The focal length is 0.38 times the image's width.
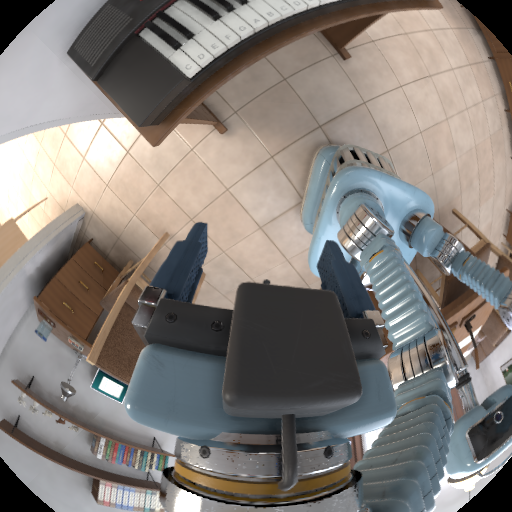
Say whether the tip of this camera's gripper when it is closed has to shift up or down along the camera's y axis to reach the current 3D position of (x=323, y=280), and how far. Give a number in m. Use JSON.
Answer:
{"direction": "down", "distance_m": 0.028}

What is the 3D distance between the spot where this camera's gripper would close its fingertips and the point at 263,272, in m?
1.217

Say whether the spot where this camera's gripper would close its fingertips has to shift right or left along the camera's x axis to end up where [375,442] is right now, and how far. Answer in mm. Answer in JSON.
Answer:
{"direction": "right", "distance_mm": 90}

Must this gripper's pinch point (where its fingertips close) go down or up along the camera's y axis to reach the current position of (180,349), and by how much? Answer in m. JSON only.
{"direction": "down", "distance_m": 0.040}

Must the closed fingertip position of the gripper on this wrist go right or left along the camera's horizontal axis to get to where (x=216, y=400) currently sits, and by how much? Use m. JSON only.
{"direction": "left", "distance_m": 0.019}

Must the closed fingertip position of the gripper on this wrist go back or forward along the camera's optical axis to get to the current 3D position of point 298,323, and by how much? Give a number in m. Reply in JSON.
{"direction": "back", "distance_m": 0.112}

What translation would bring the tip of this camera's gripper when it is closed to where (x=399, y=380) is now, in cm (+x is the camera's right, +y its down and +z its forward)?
(17.8, 17.0, 1.1)

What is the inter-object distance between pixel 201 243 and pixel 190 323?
0.078 meters

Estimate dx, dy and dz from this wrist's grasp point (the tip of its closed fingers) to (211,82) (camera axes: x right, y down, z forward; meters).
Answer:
(-0.081, -0.277, 0.069)

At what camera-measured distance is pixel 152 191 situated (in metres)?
1.028

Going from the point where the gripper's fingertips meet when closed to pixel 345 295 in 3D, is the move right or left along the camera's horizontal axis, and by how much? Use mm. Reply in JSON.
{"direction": "right", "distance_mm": 44}

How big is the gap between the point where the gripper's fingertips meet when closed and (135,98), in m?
0.293

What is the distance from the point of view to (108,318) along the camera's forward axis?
2.076ft

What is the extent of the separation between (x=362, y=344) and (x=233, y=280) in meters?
1.384

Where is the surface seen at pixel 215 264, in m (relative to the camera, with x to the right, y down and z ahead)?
(-0.282, 0.059, 1.342)

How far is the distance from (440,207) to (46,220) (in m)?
3.459

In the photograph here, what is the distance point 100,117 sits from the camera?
47.0 centimetres

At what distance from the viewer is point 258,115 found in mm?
782

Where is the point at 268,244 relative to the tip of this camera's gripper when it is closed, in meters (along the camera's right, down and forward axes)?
(0.070, -0.064, 1.071)

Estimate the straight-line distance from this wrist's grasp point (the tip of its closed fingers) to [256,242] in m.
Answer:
1.068
